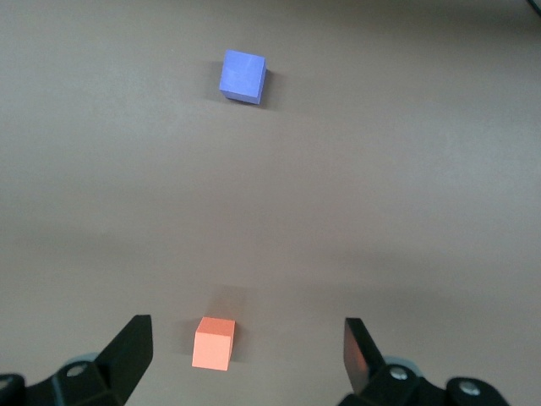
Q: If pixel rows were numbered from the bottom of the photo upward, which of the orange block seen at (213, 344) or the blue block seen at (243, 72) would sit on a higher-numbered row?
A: the blue block
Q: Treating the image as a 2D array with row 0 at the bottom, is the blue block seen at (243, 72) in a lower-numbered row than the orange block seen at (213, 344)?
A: no
